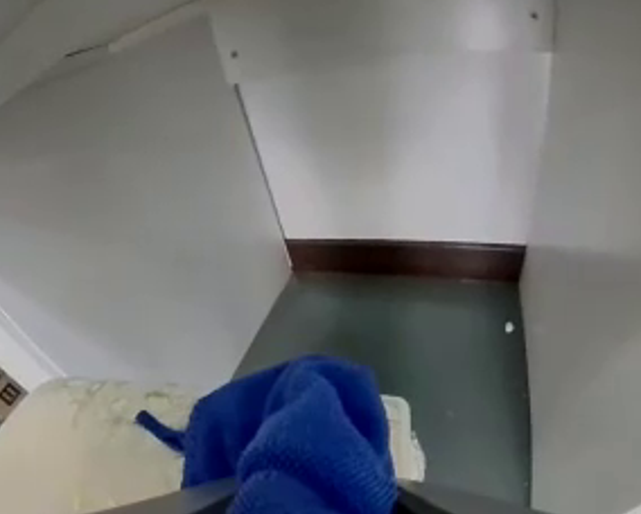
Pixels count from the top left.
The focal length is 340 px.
Find the distance between the surface at (531, 129) and the camera. Measure in cm. Number only.

54.1

Find the distance between the surface at (163, 183) and the camera. Measure in cm. Number only.

51.7

Find the distance between the surface at (129, 57) and the camera. Measure in cm. Number only.

43.0

Find the distance between the surface at (493, 165) and the camera. Measure in cm. Number only.

60.8

Find the distance between the surface at (265, 334) and the camera. Measure in cm. Number only.

77.5

Find the distance between the surface at (32, 314) and the camera. Measure in cm. Number only.

32.3

What's the depth of the surface at (281, 210) in this frame (cm)? Number only.

85.1

